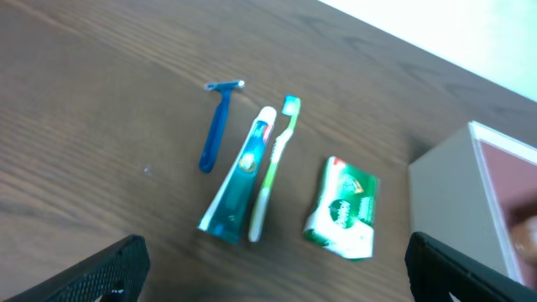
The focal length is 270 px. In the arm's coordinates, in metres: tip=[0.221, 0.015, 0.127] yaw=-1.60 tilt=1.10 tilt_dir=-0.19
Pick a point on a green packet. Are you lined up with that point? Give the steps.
Green packet: at (338, 227)
Where the gripper would land, going straight down: (212, 297)
Error right in the image ≈ 0.096 m
Error up in the image ≈ 0.056 m
Image right, in the arm's axes = (cos(yaw), sin(yaw)) = (cos(-1.60), sin(-1.60)) = (-0.029, -1.000)
Image up, in the arm's axes = (-sin(yaw), cos(yaw)) = (1.000, -0.029)
Move = error right × image right + error up × image up = 0.096 × (-0.029, -1.000) + 0.056 × (1.000, -0.029) = (0.053, -0.098) m
Goal = tip + move = (0.221, 0.015) + (0.053, -0.098) = (0.274, -0.083) m
Length of the move = √(0.053² + (-0.098)²) = 0.111 m
Lined up (within 0.02 m)? 0.111 ≥ 0.02, so no
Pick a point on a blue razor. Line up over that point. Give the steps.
Blue razor: at (222, 87)
Where the gripper would land, going straight down: (212, 297)
Error right in the image ≈ -0.017 m, ignoring height (the point only appears right of the landing spot because of the viewpoint)
Error up in the image ≈ 0.215 m
Image right, in the arm's axes = (cos(yaw), sin(yaw)) = (cos(-1.60), sin(-1.60)) = (-0.029, -1.000)
Image up, in the arm's axes = (-sin(yaw), cos(yaw)) = (1.000, -0.029)
Move = error right × image right + error up × image up = -0.017 × (-0.029, -1.000) + 0.215 × (1.000, -0.029) = (0.215, 0.011) m
Goal = tip + move = (0.221, 0.015) + (0.215, 0.011) = (0.436, 0.026) m
Length of the move = √(0.215² + 0.011²) = 0.215 m
Lined up to begin with (within 0.02 m)? 0.215 ≥ 0.02, so no
